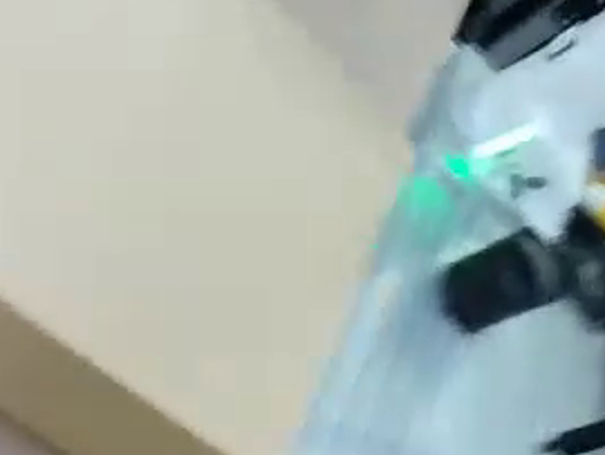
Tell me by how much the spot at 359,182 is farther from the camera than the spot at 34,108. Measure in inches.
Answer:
5.0
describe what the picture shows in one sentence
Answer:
A blurry, tilted close-up of a plain beige surface on the left, with a pale translucent structure carrying dark parts and a green light on the right.
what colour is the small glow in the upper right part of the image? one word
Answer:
Green
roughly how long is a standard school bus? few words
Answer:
About 11 to 12 metres
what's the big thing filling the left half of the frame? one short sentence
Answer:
It's a smooth, plain beige surface, but it's too blurry to say what it belongs to.
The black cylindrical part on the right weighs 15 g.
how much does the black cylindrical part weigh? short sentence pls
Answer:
The black cylindrical part weighs 15 g.
